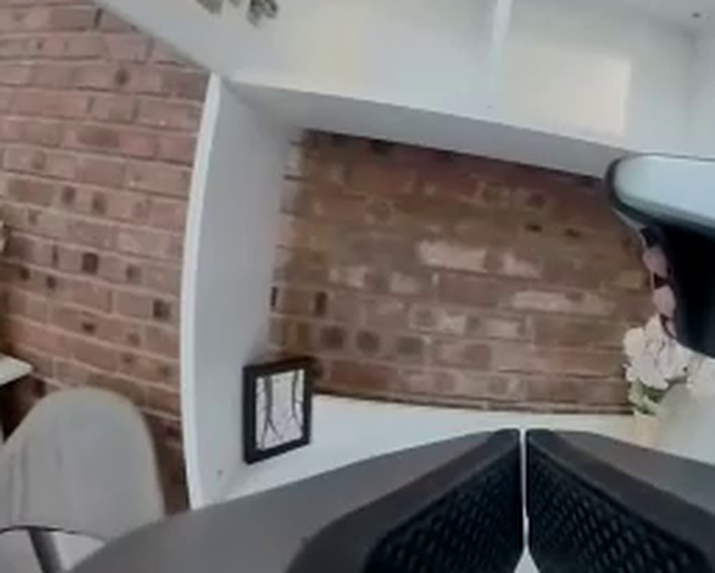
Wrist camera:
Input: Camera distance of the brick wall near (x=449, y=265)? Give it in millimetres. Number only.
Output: 725
